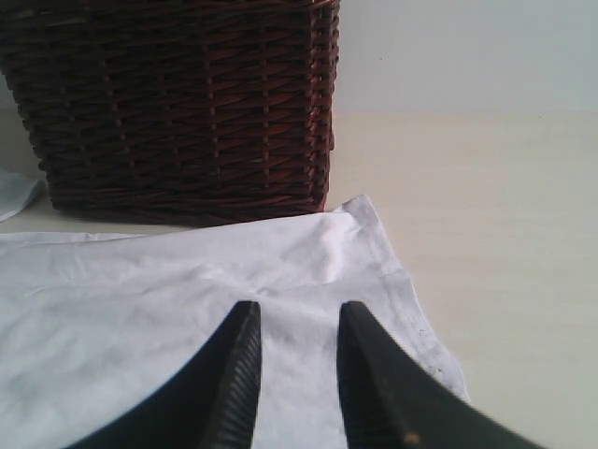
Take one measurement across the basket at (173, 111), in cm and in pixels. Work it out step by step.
True size ≈ 26.8 cm
Edge pixels: (20, 112), (331, 112)
Size in pixels = 331 - 20 = 311 px
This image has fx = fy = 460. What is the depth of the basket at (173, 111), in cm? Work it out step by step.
Distance from the camera = focal length × true size / size in pixels = 460 × 26.8 / 311 = 39.6 cm
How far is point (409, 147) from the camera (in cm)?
60.0
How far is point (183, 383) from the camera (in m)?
0.079
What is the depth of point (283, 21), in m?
0.338
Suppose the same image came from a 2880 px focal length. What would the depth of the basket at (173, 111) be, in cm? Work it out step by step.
Distance from the camera = focal length × true size / size in pixels = 2880 × 26.8 / 311 = 248.2 cm
